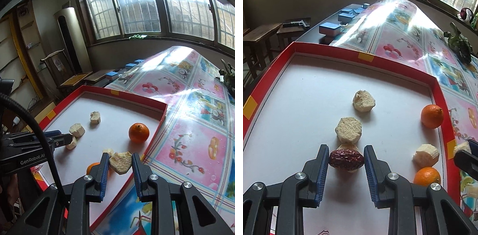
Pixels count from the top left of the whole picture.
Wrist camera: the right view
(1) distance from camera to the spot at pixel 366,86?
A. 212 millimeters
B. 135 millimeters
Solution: A
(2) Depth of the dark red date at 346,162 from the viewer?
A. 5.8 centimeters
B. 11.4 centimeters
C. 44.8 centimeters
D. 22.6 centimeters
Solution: B
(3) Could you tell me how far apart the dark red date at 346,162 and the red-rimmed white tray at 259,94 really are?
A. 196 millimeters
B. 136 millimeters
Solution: B
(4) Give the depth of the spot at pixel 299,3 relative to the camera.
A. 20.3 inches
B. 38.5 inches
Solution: B
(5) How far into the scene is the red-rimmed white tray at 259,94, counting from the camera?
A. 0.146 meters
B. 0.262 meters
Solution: A
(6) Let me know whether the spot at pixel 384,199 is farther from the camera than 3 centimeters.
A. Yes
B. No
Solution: A
